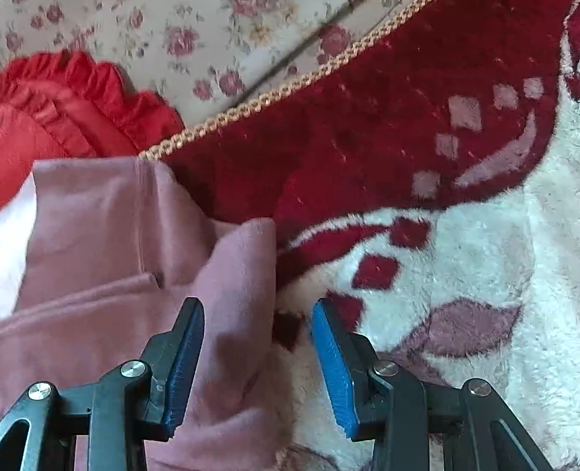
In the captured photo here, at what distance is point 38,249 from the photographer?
0.536 ft

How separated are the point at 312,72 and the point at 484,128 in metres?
0.124

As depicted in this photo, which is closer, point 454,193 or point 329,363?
point 329,363

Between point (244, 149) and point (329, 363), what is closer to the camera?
point (329, 363)

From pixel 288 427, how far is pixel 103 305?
4.83 inches

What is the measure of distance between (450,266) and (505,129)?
0.099m

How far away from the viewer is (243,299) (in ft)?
0.480

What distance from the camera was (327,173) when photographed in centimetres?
19.7

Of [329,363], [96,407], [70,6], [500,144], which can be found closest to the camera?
[96,407]

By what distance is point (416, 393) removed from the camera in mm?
67

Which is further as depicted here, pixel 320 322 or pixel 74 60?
pixel 74 60

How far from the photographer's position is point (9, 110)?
177 millimetres

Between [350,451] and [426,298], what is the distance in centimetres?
7.8

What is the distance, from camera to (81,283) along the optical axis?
16.1 cm

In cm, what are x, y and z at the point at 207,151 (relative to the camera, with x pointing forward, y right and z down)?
(19.7, -5.2, -5.4)

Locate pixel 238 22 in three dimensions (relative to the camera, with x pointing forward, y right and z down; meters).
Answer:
(0.208, -0.036, -0.165)

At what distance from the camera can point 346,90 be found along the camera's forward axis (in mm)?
200

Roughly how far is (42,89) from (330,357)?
11.16 inches

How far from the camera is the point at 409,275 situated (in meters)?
0.154

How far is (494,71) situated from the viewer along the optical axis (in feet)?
0.548

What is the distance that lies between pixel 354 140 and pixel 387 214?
0.176 ft

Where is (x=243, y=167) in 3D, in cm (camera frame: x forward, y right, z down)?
(19.9, -2.9, -4.3)

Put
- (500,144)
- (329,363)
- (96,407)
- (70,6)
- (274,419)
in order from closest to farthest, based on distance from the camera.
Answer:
(96,407), (329,363), (274,419), (500,144), (70,6)
